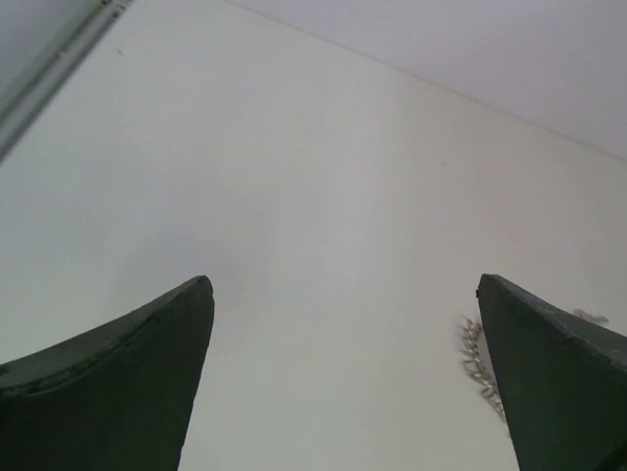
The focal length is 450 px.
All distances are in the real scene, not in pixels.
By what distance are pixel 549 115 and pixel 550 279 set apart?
0.316 meters

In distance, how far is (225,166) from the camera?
49.5 cm

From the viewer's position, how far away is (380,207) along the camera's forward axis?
0.527 metres

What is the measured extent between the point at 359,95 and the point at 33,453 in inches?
24.25

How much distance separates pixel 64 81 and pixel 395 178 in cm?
38.5

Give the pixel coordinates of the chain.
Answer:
[474, 361]

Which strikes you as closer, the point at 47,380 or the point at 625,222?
the point at 47,380

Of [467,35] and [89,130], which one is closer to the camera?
[89,130]

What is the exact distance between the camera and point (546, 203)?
24.58 inches

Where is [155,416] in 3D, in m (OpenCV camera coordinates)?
(-0.036, 0.042, 0.108)

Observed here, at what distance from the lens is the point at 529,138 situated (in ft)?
2.302

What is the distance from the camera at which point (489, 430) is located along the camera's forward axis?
414mm

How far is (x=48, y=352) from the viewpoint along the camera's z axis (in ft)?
0.295

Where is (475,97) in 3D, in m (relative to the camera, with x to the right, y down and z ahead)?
(0.263, -0.224, 0.712)

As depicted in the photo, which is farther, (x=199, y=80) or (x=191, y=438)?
(x=199, y=80)

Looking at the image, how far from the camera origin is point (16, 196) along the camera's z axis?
412 millimetres

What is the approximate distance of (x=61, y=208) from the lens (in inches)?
16.47

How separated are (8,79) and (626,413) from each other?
0.615m
